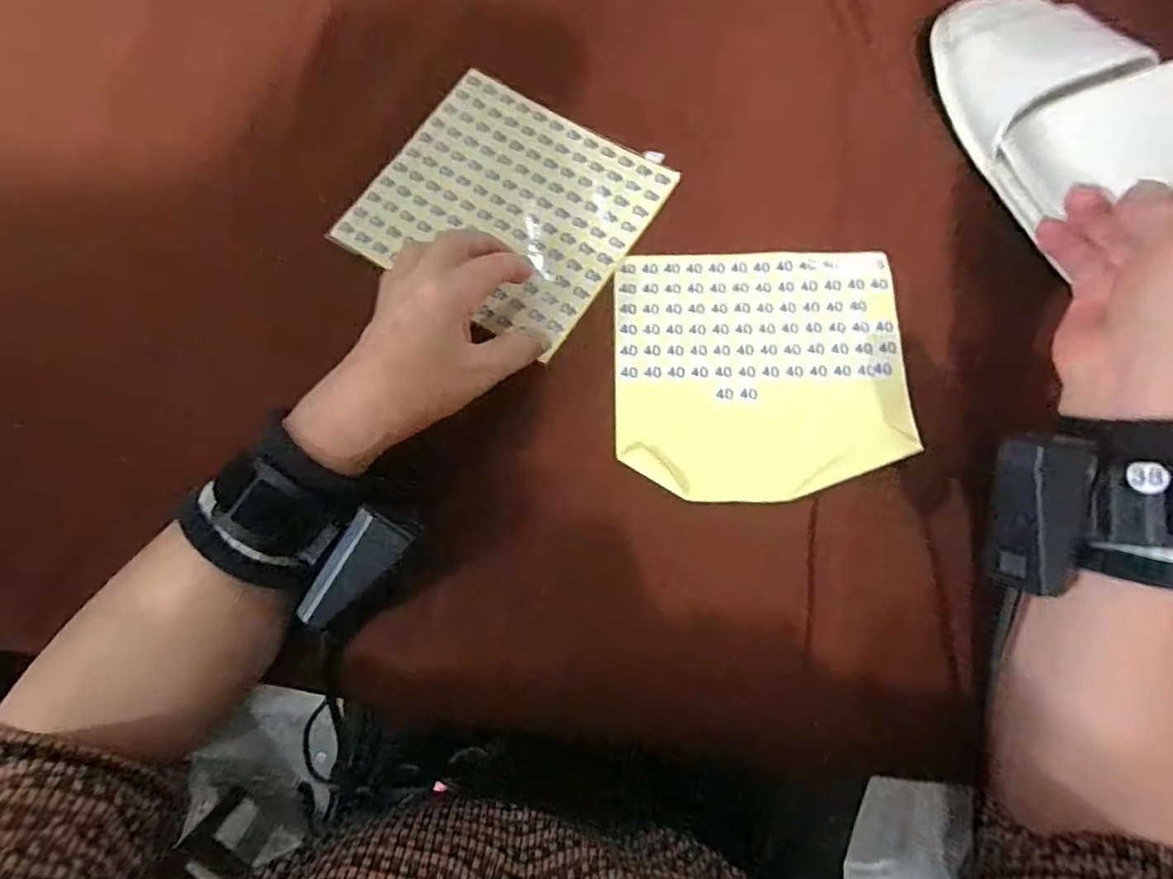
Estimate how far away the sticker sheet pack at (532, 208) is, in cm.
38.7
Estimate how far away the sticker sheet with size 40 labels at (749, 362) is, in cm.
35.1
